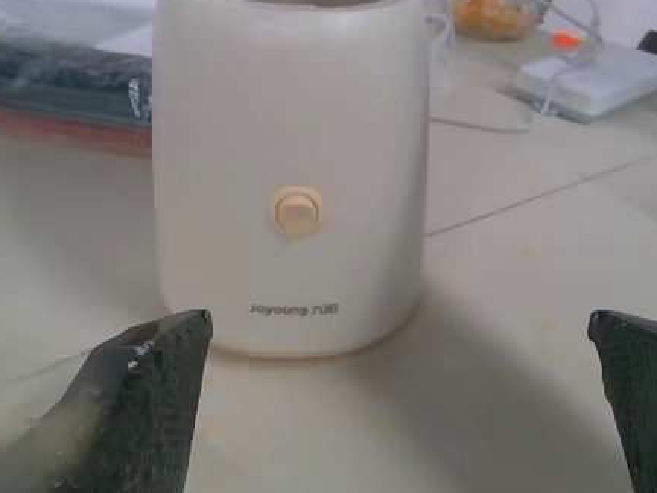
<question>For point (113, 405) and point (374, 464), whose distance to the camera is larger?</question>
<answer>point (374, 464)</answer>
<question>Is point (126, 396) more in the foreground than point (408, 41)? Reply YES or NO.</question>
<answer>YES</answer>
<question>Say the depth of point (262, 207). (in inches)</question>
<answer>9.7 inches</answer>
